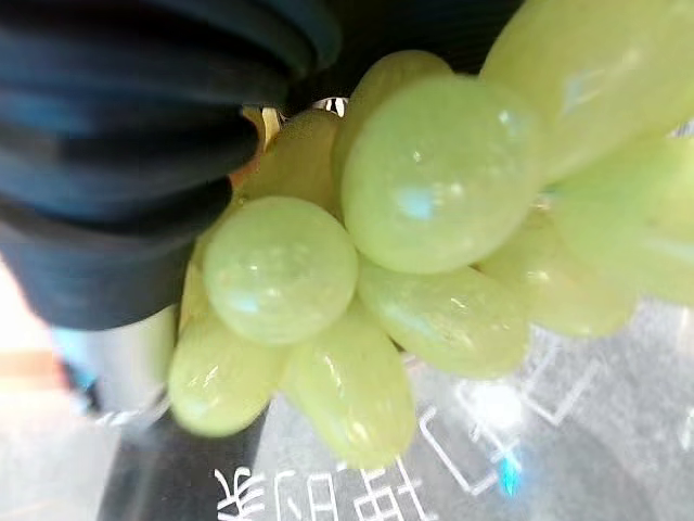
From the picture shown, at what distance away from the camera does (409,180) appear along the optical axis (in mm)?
64

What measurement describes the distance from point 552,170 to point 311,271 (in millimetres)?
53

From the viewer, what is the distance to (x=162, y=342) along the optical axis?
3.03 inches

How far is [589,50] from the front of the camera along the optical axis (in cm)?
5.5

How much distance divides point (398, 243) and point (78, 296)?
0.062 m

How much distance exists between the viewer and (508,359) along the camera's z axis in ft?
0.229

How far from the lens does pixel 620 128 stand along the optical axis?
6.1cm

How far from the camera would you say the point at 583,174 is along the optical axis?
0.231 ft

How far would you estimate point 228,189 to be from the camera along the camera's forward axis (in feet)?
0.211

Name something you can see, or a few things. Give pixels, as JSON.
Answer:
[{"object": "grapes", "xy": [434, 228]}]

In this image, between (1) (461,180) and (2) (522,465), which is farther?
(2) (522,465)

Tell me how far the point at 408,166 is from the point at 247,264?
3.5 cm

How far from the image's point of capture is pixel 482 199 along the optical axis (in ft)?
0.207

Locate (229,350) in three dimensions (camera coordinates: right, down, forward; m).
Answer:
(-0.023, 0.016, 0.077)

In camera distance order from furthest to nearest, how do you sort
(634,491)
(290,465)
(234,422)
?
1. (290,465)
2. (634,491)
3. (234,422)

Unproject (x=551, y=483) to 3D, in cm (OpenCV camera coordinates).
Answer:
(7.9, 7.3, 12.3)

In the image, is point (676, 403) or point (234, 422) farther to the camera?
point (676, 403)

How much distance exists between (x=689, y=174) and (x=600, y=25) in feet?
0.092
